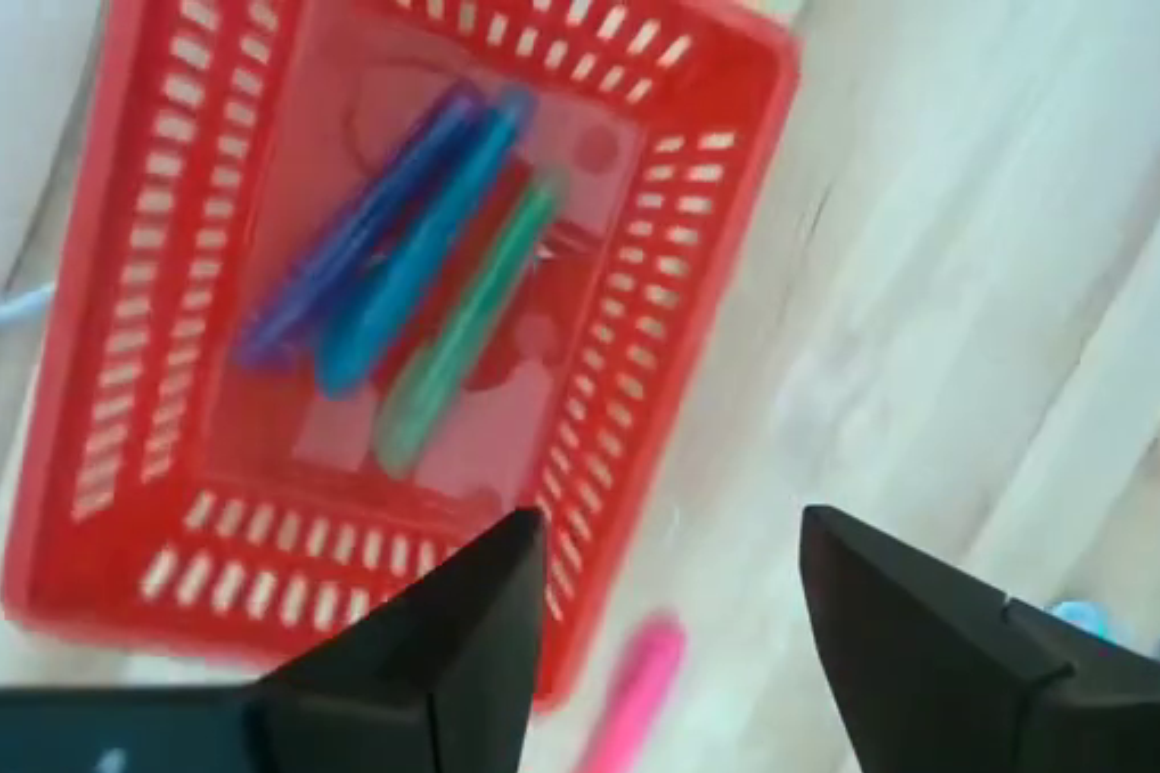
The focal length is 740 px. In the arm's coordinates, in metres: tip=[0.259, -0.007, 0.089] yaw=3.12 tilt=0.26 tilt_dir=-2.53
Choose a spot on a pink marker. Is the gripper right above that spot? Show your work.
Pink marker: pixel (648, 669)
Where the gripper would land: (600, 447)
Offset right in the image ≈ 0.024 m
Offset up in the image ≈ -0.085 m
Image right, in the arm's axes = (cos(yaw), sin(yaw)) = (cos(3.12), sin(3.12)) = (-1.000, 0.022)
Image up, in the arm's axes = (-sin(yaw), cos(yaw)) = (-0.022, -1.000)
Move = offset right · image right + offset up · image up = 0.024 · (-1.000, 0.022) + (-0.085) · (-0.022, -1.000) = (-0.022, 0.086) m
Target = tip + move = (0.259, -0.007) + (-0.022, 0.086) = (0.237, 0.079) m
Length of the move = √((-0.022)² + 0.086²) = 0.089 m
Lined up (within 0.02 m)? 0.089 ≥ 0.02, so no
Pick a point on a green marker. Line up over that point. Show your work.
Green marker: pixel (447, 356)
Where the gripper would land: (600, 447)
Offset right in the image ≈ -0.033 m
Offset up in the image ≈ 0.019 m
Image right, in the arm's axes = (cos(yaw), sin(yaw)) = (cos(3.12), sin(3.12)) = (-1.000, 0.022)
Image up, in the arm's axes = (-sin(yaw), cos(yaw)) = (-0.022, -1.000)
Move = offset right · image right + offset up · image up = -0.033 · (-1.000, 0.022) + 0.019 · (-0.022, -1.000) = (0.033, -0.020) m
Target = tip + move = (0.259, -0.007) + (0.033, -0.020) = (0.292, -0.027) m
Length of the move = √(0.033² + (-0.020)²) = 0.039 m
Lined up before the move (within 0.02 m)? 0.039 ≥ 0.02, so no
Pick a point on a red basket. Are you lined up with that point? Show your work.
Red basket: pixel (213, 536)
Where the gripper would land: (600, 447)
Offset right in the image ≈ -0.091 m
Offset up in the image ≈ -0.021 m
Image right, in the arm's axes = (cos(yaw), sin(yaw)) = (cos(3.12), sin(3.12)) = (-1.000, 0.022)
Image up, in the arm's axes = (-sin(yaw), cos(yaw)) = (-0.022, -1.000)
Move = offset right · image right + offset up · image up = -0.091 · (-1.000, 0.022) + (-0.021) · (-0.022, -1.000) = (0.091, 0.019) m
Target = tip + move = (0.259, -0.007) + (0.091, 0.019) = (0.350, 0.012) m
Length of the move = √(0.091² + 0.019²) = 0.093 m
Lined up (within 0.02 m)? 0.093 ≥ 0.02, so no
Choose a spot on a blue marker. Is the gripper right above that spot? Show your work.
Blue marker: pixel (361, 334)
Where the gripper would land: (600, 447)
Offset right in the image ≈ -0.055 m
Offset up in the image ≈ 0.026 m
Image right, in the arm's axes = (cos(yaw), sin(yaw)) = (cos(3.12), sin(3.12)) = (-1.000, 0.022)
Image up, in the arm's axes = (-sin(yaw), cos(yaw)) = (-0.022, -1.000)
Move = offset right · image right + offset up · image up = -0.055 · (-1.000, 0.022) + 0.026 · (-0.022, -1.000) = (0.054, -0.027) m
Target = tip + move = (0.259, -0.007) + (0.054, -0.027) = (0.313, -0.034) m
Length of the move = √(0.054² + (-0.027)²) = 0.060 m
Lined up (within 0.02 m)? 0.060 ≥ 0.02, so no
